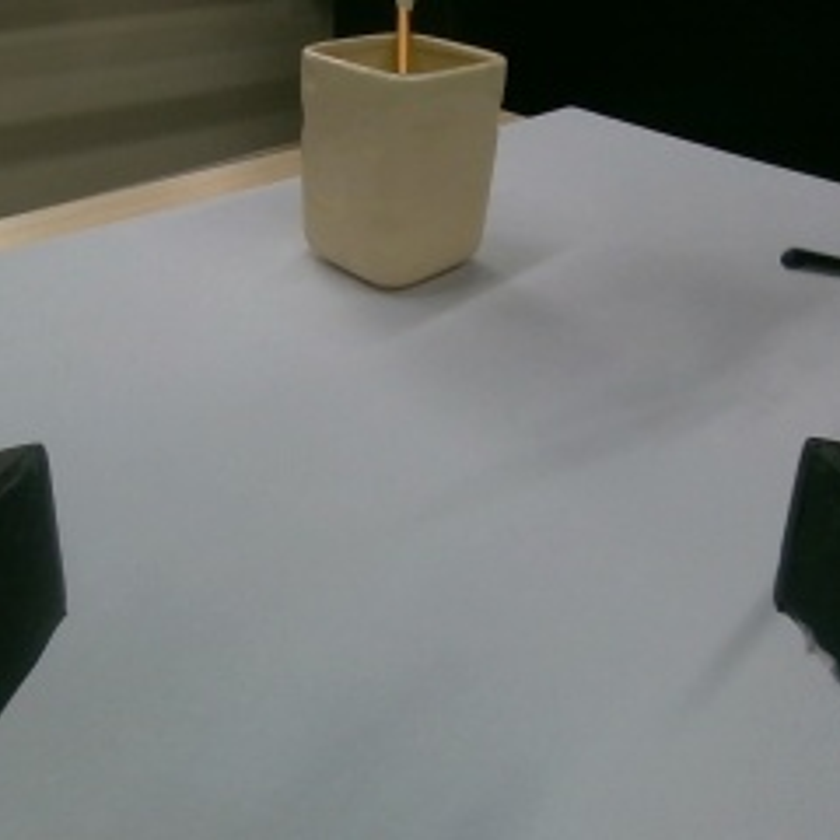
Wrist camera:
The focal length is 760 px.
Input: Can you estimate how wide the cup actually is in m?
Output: 0.098 m
